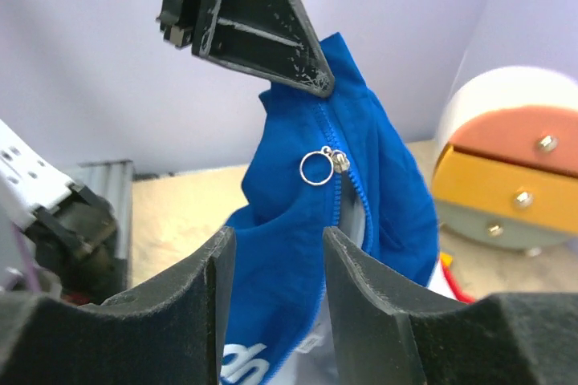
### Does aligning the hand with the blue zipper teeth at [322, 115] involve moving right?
Yes

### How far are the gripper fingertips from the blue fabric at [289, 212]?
7.3 cm

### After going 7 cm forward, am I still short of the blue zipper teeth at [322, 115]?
Yes

